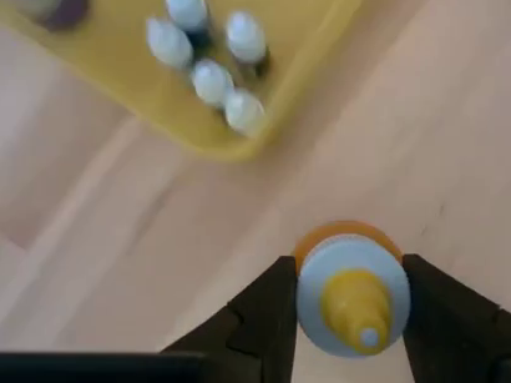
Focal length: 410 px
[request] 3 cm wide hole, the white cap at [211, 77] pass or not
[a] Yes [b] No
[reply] a
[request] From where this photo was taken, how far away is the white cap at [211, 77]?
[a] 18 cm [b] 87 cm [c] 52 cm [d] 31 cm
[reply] a
